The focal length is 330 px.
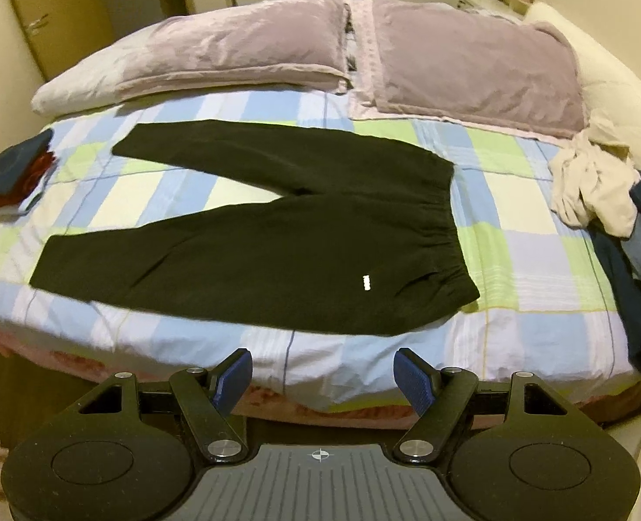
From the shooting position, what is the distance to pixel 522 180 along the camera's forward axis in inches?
25.05

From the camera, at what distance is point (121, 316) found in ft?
1.57

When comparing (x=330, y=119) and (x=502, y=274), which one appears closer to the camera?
(x=502, y=274)

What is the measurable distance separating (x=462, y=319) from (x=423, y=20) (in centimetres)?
85.4

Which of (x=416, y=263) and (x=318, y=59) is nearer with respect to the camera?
(x=416, y=263)

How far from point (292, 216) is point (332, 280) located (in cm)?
13.9

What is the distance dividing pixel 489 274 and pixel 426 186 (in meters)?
0.21

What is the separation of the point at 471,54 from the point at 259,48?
0.60m

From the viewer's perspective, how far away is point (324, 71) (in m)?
0.79

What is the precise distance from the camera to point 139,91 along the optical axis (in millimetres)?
829

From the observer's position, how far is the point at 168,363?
0.45 meters

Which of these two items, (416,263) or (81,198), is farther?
(81,198)

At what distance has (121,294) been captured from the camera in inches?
19.73

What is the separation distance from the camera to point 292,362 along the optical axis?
1.437 feet

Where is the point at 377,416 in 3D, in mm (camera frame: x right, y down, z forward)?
(112, 306, 582)

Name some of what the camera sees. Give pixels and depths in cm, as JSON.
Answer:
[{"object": "small white label", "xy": [366, 282], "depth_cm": 48.5}, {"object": "checked bedsheet", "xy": [540, 253], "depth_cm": 52.2}]

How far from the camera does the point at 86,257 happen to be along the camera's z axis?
21.67 inches

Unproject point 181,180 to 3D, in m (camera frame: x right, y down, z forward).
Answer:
(-0.313, -0.183, 0.672)
